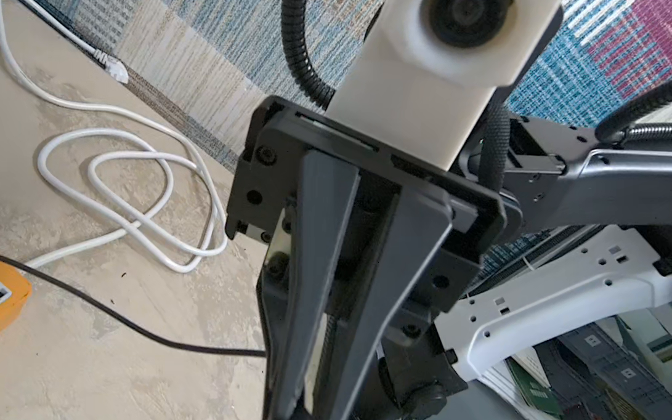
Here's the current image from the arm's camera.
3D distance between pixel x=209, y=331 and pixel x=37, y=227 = 18.0 cm
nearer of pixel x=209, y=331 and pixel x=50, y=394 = Pixel x=50, y=394
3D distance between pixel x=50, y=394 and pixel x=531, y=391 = 80.7 cm
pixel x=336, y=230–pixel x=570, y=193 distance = 19.6 cm
